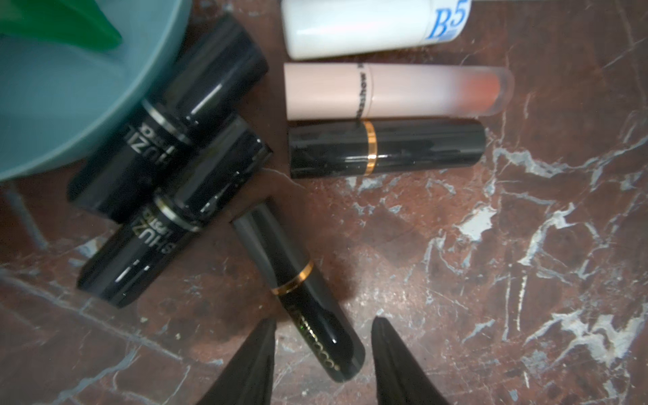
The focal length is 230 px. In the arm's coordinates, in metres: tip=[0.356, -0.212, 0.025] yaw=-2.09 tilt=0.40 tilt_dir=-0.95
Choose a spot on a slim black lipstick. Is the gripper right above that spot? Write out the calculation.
Slim black lipstick: pixel (297, 288)
Going straight down, the gripper lands at: (322, 329)
Gap right in the image ≈ -0.011 m
Gap up in the image ≈ 0.020 m
Image right, in the arm's axes = (cos(yaw), sin(yaw)) = (cos(-2.09), sin(-2.09)) = (-0.496, -0.868)
Image up, in the arm's axes = (-sin(yaw), cos(yaw)) = (0.868, -0.496)
Move = gap right × image right + gap up × image up = -0.011 × (-0.496, -0.868) + 0.020 × (0.868, -0.496) = (0.023, 0.000) m
Goal = tip + move = (0.356, -0.212) + (0.023, 0.000) = (0.379, -0.212) m
Length of the move = √(0.023² + 0.000²) = 0.023 m
Lined up (within 0.02 m)? 0.023 ≥ 0.02, so no
